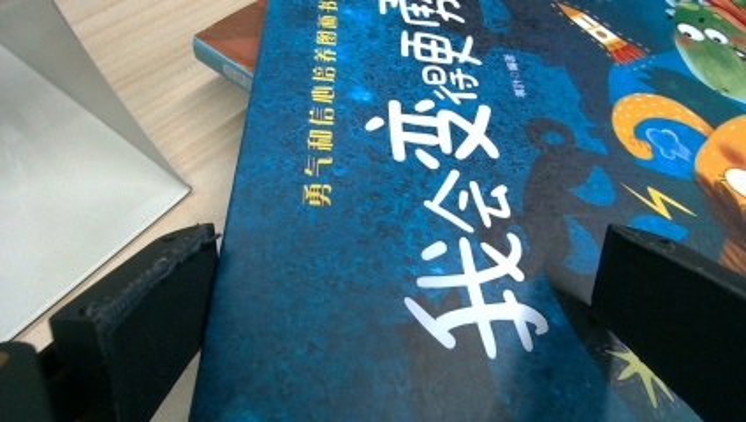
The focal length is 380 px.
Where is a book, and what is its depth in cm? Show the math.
Pixel: (472, 129)
Edge pixels: (229, 210), (738, 210)
Apparent size = 738 − 229 = 509 px
True size ≈ 13.8 cm
Distance from the camera = focal length × true size / apparent size = 380 × 13.8 / 509 = 10.3 cm
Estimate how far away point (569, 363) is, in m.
0.08
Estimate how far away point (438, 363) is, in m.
0.08
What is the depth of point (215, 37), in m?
0.14
